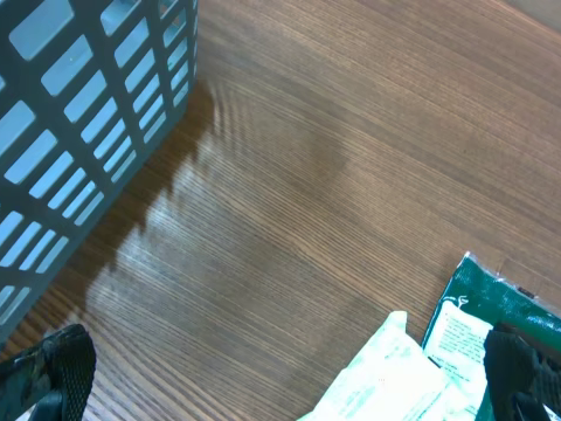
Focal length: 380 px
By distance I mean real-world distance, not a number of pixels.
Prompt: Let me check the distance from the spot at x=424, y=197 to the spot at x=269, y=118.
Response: 6.2 inches.

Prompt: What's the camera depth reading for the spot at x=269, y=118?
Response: 13.7 inches.

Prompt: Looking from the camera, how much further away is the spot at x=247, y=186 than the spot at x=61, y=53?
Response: 6.9 inches.

